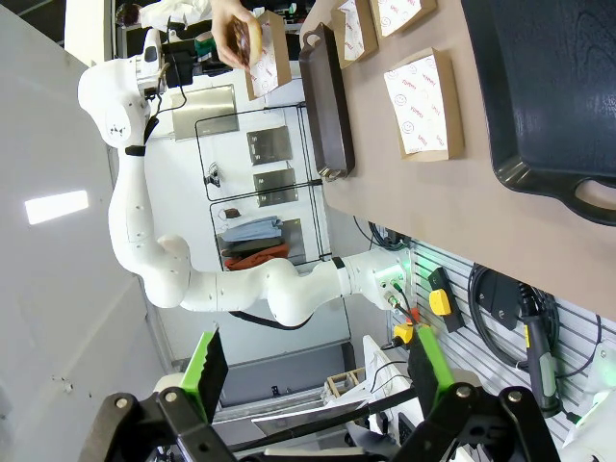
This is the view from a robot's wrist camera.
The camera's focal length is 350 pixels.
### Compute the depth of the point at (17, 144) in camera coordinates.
188.9 centimeters

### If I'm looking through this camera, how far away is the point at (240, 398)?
440.7 centimeters

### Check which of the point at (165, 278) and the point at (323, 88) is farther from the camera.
the point at (323, 88)

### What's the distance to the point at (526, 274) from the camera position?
33.8 centimeters

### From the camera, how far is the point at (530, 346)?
45.5 centimeters

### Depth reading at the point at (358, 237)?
347.4 centimeters

